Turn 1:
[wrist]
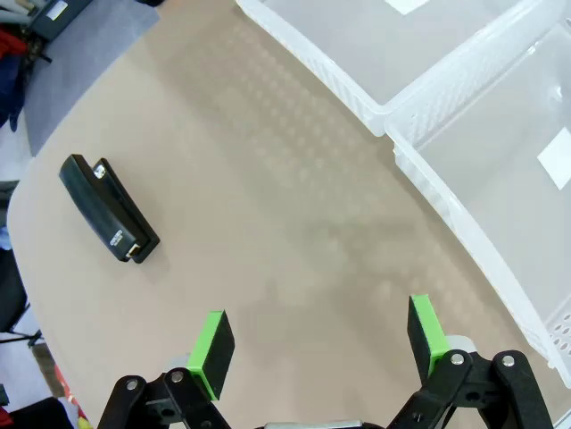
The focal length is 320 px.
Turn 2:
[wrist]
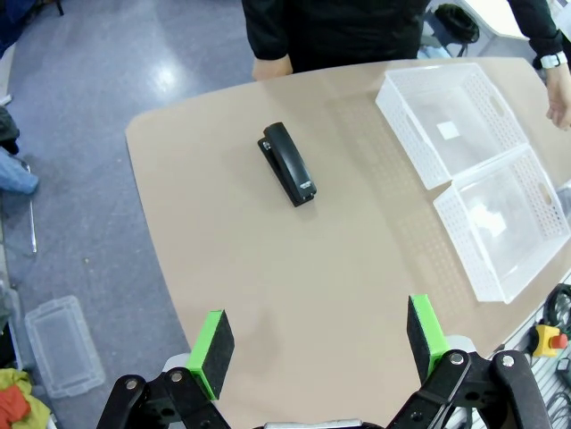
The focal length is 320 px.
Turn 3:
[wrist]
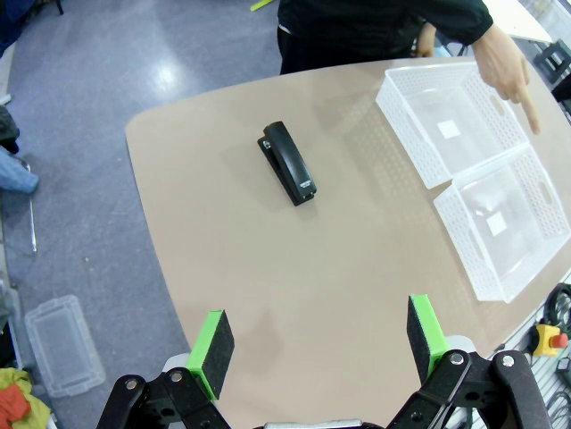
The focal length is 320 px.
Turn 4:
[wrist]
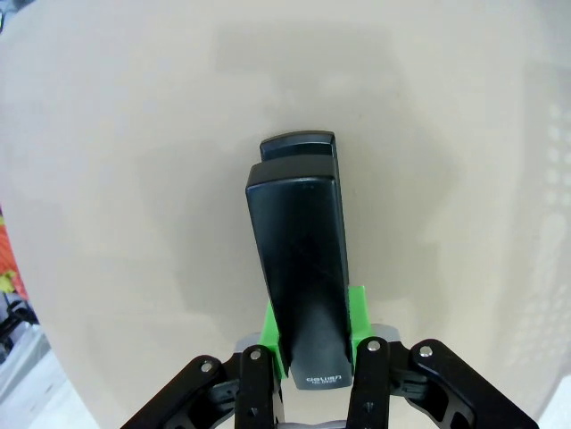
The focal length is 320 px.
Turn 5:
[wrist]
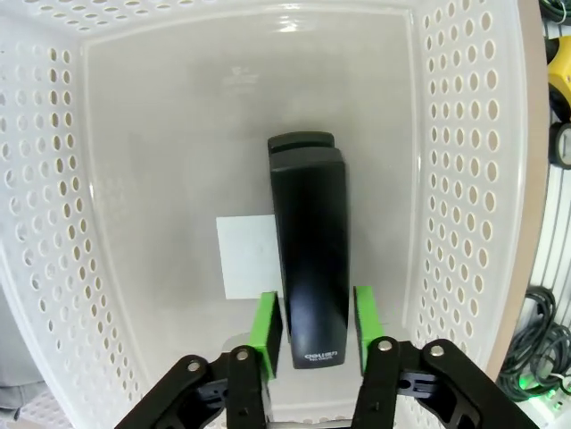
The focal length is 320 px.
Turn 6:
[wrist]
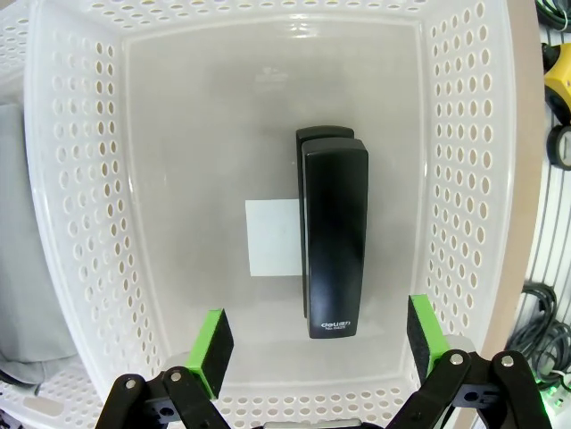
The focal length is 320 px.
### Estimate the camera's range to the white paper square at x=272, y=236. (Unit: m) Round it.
about 0.20 m

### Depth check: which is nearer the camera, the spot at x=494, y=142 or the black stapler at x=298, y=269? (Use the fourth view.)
the black stapler at x=298, y=269

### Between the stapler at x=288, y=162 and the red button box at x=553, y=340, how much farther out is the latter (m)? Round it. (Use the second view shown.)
about 0.12 m

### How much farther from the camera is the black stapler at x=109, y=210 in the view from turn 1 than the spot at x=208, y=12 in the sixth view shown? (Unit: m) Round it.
0.09 m

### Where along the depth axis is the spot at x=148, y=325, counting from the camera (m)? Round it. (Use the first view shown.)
about 0.28 m

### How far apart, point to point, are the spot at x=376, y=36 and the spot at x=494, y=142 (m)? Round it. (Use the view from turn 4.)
about 0.08 m

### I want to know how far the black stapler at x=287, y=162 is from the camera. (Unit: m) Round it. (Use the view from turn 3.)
about 0.43 m

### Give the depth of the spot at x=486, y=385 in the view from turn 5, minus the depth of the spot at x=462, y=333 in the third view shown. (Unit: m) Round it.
-0.38 m

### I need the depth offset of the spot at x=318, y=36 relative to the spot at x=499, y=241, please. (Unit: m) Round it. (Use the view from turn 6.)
about 0.04 m

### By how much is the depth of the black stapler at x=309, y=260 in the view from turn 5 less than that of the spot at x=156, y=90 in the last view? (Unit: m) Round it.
0.04 m

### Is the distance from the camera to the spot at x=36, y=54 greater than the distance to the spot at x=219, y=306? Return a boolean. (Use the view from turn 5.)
false

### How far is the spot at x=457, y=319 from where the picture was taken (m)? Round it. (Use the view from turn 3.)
about 0.46 m

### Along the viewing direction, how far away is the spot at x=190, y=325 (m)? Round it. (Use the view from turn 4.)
about 0.18 m

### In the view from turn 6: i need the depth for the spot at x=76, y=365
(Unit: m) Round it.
about 0.21 m

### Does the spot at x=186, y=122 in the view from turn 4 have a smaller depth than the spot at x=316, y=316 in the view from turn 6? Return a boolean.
true

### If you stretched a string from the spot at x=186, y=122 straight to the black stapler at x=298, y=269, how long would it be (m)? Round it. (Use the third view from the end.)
about 0.09 m

